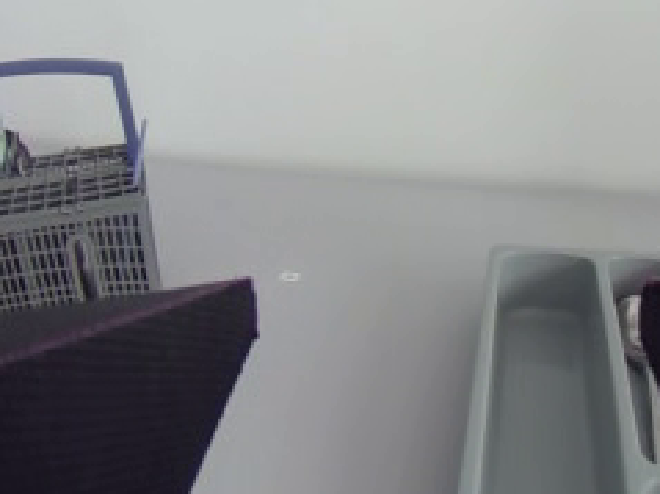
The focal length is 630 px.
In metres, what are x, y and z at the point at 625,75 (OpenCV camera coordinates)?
(0.349, -0.199, 0.666)

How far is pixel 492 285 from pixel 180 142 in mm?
594

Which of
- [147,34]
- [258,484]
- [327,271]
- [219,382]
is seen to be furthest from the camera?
[147,34]

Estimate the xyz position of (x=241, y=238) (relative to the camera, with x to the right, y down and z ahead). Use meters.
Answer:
(-0.093, -0.007, 0.661)

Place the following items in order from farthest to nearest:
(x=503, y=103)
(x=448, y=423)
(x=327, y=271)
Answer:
(x=503, y=103) → (x=327, y=271) → (x=448, y=423)

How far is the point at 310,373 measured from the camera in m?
0.456

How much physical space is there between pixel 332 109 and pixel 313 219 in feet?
0.587

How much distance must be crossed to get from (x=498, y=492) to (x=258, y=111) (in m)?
0.628

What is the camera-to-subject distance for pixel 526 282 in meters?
0.491

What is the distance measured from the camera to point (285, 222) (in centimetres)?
69.5

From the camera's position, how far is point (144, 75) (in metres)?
0.873

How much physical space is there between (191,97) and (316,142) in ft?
0.639

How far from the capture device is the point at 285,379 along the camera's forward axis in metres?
0.452

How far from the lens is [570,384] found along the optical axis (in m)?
0.417

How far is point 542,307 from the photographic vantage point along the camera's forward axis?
0.495 m

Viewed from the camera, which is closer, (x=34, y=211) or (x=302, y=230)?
(x=34, y=211)

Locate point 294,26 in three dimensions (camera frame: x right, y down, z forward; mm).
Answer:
(-52, -279, 769)

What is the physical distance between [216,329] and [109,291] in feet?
1.341

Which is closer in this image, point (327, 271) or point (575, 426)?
point (575, 426)

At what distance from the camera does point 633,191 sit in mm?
726

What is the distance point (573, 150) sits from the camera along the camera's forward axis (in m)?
0.728

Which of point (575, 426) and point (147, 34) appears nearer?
point (575, 426)

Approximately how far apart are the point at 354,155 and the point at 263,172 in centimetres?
12.7
